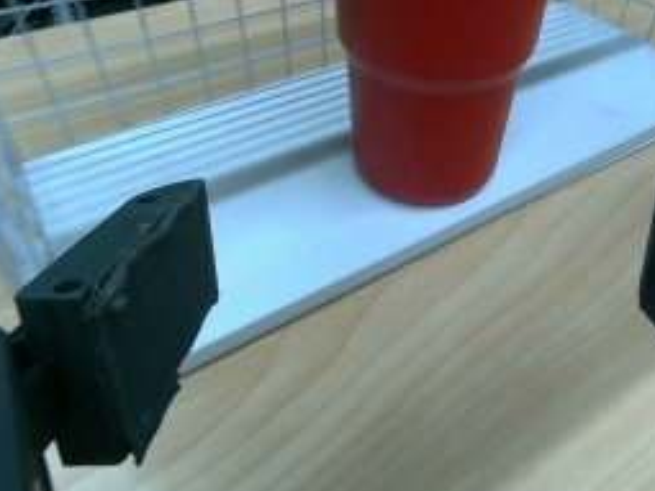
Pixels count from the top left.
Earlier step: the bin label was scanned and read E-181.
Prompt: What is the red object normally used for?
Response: Holding drinks

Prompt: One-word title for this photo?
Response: Cup

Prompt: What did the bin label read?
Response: The bin label read E-181.

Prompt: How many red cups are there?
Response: One cup

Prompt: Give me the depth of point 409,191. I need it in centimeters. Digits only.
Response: 25.2

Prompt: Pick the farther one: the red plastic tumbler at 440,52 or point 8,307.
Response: point 8,307

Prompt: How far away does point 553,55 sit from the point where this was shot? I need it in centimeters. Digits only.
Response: 35.7

